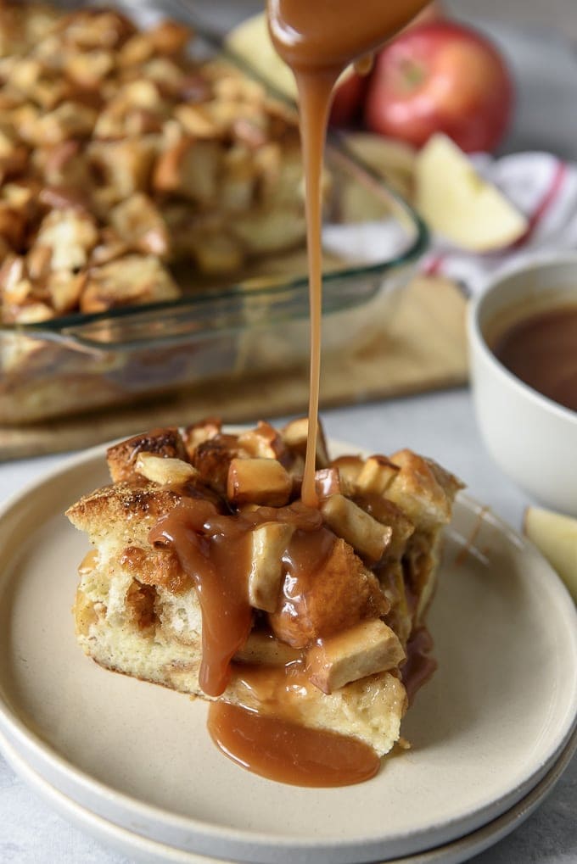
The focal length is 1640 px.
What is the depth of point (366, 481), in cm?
46.9
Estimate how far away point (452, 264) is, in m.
0.728
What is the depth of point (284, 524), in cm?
43.3
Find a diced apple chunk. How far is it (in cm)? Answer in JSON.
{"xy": [354, 654], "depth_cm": 42.2}
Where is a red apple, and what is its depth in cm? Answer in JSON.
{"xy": [440, 88], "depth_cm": 80.7}
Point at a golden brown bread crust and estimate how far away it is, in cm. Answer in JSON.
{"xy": [142, 445], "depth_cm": 46.6}
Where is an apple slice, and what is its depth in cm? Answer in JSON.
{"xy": [462, 199], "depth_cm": 74.3}
